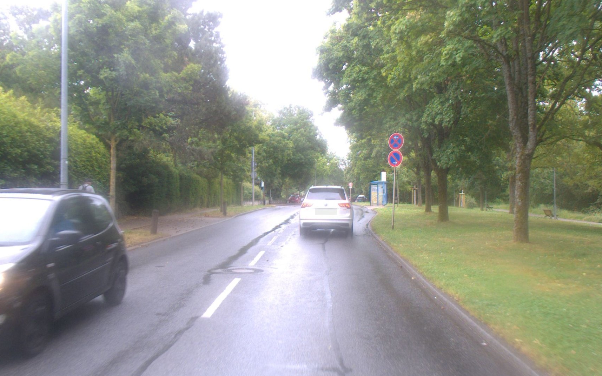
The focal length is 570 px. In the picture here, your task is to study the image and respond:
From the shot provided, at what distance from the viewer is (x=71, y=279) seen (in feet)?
18.7

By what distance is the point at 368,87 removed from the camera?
860 inches

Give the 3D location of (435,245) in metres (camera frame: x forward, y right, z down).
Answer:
(14.38, 3.42, 1.40)

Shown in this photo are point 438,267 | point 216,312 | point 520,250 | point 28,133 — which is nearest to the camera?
point 216,312

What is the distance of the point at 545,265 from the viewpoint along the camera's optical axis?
9.62 metres

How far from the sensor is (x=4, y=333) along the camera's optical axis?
17.2 feet

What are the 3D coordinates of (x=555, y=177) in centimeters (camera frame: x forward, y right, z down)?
(5486, 2476, -98)

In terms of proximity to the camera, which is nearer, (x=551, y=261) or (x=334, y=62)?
(x=551, y=261)

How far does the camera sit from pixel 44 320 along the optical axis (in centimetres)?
547

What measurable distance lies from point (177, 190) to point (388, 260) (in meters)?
20.9

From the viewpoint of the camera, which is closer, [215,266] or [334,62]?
[215,266]

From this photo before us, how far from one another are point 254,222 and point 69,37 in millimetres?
13940

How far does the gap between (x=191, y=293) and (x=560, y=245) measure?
28.5 ft

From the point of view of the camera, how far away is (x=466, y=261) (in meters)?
11.0

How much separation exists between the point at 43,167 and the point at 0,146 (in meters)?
2.62

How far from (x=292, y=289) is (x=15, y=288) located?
4.11 meters

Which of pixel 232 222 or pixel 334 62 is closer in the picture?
pixel 334 62

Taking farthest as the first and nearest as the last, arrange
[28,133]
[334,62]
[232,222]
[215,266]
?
1. [232,222]
2. [334,62]
3. [28,133]
4. [215,266]

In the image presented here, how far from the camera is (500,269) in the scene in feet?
31.5

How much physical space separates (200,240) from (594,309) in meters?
11.8

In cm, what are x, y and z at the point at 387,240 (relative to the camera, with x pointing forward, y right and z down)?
(1607, 246, 143)

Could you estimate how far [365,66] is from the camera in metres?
22.3

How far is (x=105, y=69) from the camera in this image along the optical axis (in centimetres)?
1599
